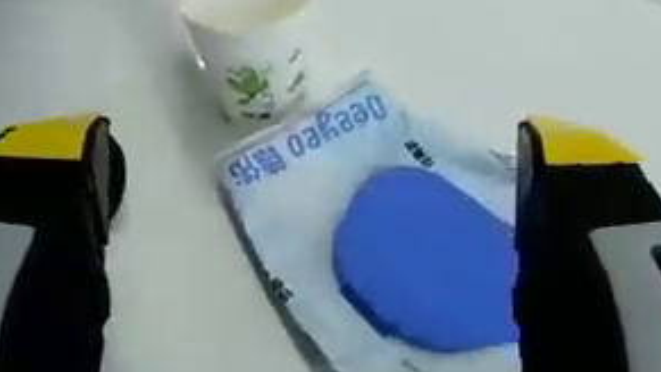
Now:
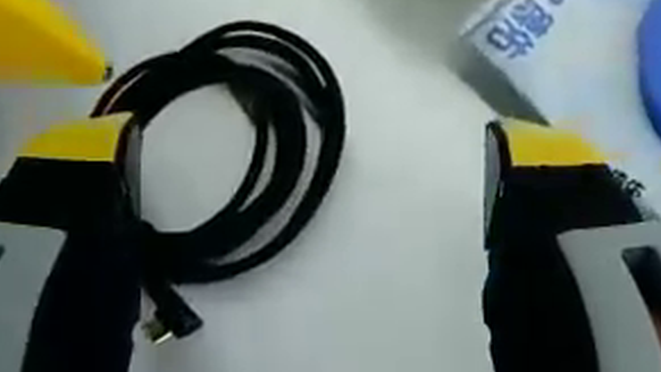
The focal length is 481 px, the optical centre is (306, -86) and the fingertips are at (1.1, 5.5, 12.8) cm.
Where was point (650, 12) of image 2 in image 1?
[374, 179]
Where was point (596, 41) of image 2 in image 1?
[316, 189]
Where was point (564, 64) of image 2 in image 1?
[278, 199]
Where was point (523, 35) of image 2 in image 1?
[255, 170]
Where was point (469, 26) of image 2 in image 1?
[221, 156]
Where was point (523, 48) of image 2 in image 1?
[250, 180]
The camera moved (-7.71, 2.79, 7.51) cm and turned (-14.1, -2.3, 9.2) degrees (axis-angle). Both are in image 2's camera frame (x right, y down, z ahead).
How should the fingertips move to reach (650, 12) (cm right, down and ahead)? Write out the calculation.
Match in image 1: (374, 179)
Lens distortion: too large to triangulate
Depth by eye: about 14.8 cm
Right of the camera: about 13.3 cm
Down from the camera: about 3.8 cm
Offset = (right, down, depth) - fingertips = (13.3, 3.8, 14.8) - (1.1, 5.5, 12.8) = (12.2, -1.7, 2.0) cm
Would closing now pinch that exact spot? no
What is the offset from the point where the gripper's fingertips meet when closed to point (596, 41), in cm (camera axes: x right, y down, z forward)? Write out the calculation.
Match in image 1: (316, 189)
Lens distortion: too large to triangulate
Depth by eye: about 15.0 cm
Right of the camera: about 10.7 cm
Down from the camera: about 4.7 cm
Offset = (right, down, depth) - fingertips = (10.7, 4.7, 15.0) - (1.1, 5.5, 12.8) = (9.6, -0.8, 2.2) cm
Would closing now pinch that exact spot? no
